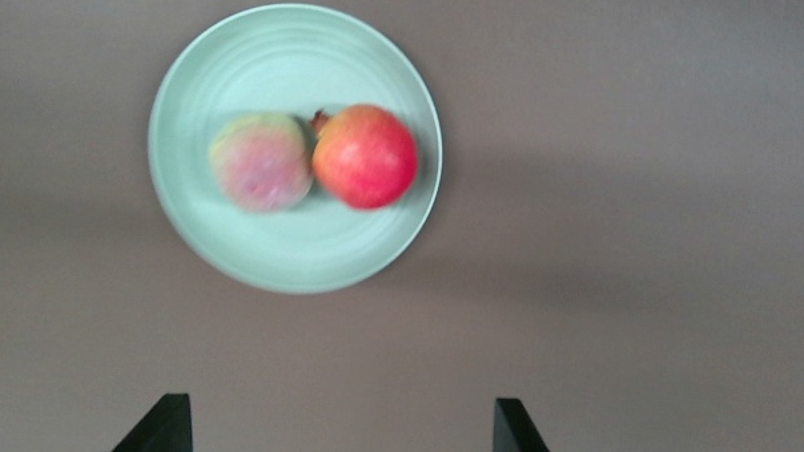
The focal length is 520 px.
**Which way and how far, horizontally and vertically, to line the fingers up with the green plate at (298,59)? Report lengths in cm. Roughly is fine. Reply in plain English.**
To line the gripper up with the green plate at (298,59), it should move 5 centimetres to the left and 16 centimetres up.

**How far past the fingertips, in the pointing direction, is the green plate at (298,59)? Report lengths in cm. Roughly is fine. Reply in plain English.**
Along where the gripper points, the separation between its tips and the green plate at (298,59) is 25 centimetres.

